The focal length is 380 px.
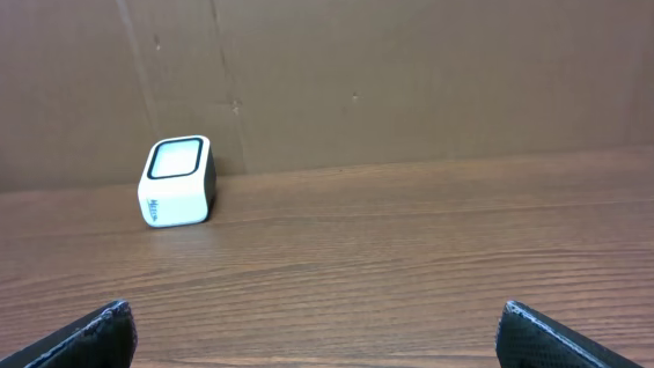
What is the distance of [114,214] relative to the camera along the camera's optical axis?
21.93 inches

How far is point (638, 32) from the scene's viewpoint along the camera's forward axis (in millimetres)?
537

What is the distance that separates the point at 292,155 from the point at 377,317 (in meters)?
0.363

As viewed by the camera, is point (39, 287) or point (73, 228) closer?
point (39, 287)

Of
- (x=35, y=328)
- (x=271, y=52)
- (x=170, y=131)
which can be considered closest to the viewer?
(x=35, y=328)

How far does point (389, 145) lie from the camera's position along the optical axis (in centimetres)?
62.3

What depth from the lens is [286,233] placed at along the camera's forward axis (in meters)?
0.469

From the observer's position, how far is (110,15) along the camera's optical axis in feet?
1.785

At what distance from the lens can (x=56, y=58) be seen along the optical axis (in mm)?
575

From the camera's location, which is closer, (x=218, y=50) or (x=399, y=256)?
(x=399, y=256)

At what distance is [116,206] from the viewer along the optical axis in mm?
581

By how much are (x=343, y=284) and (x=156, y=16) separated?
0.470 meters

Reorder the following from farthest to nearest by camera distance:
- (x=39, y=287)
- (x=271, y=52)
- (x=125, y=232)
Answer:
(x=271, y=52)
(x=125, y=232)
(x=39, y=287)

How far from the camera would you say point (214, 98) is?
59.7 centimetres

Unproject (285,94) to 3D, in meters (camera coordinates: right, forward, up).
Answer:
(-0.066, 0.591, 0.142)

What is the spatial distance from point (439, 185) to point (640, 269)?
9.51 inches

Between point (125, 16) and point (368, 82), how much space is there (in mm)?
377

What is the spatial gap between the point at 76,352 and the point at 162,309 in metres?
0.326

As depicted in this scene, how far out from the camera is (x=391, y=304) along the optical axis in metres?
0.343

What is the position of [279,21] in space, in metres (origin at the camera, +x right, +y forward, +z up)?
(-0.069, 0.541, 0.236)

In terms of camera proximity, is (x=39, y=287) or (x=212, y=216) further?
(x=212, y=216)

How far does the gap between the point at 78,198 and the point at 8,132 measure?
7.04 inches

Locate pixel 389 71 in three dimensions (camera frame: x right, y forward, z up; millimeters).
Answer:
(94, 569, 170)
